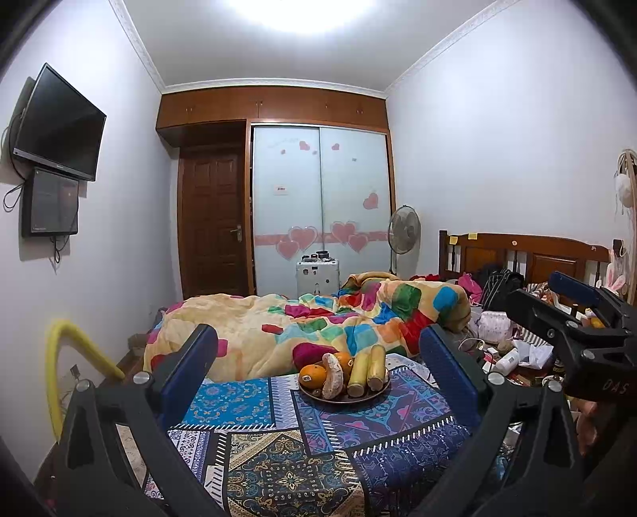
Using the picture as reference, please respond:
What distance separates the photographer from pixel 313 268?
6.717ft

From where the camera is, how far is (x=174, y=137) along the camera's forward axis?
85.74 inches

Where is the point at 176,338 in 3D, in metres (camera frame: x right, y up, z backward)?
(-0.513, -0.295, -0.737)

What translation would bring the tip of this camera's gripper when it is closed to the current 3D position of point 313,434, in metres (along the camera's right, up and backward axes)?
(-0.009, -0.261, -0.197)

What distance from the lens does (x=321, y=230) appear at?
2409mm

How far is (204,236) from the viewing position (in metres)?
2.711

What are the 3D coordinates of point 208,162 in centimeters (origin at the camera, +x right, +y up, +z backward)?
(-135.9, 115.8, -264.0)

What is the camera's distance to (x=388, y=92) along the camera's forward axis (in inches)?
91.23

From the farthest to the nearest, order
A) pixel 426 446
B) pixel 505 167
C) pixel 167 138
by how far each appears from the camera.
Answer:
pixel 167 138
pixel 505 167
pixel 426 446

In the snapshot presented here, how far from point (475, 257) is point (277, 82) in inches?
97.81

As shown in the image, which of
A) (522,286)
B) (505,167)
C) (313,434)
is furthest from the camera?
(505,167)

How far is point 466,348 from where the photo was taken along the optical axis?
2.692 ft

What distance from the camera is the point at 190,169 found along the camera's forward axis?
2.595m

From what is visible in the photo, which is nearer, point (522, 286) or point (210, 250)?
point (522, 286)

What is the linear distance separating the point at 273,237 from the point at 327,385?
199.2 cm

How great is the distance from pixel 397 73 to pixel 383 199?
1.433 metres

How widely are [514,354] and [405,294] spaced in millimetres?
534

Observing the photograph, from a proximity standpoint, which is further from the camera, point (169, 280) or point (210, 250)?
point (210, 250)

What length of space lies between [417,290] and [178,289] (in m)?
2.776

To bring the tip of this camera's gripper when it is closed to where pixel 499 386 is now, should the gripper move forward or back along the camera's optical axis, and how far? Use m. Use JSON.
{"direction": "back", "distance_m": 0.069}

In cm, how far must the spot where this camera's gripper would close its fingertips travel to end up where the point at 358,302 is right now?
121.5

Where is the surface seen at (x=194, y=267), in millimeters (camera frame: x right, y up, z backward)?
(-1519, -128, -2710)

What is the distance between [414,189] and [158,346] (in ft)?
7.603

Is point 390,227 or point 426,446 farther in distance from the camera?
point 390,227

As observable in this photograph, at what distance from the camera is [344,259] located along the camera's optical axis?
2.469 m

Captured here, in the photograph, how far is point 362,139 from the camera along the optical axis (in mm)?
2422

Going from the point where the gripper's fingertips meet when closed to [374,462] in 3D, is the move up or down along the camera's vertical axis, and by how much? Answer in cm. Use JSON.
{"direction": "down", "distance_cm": 25.7}
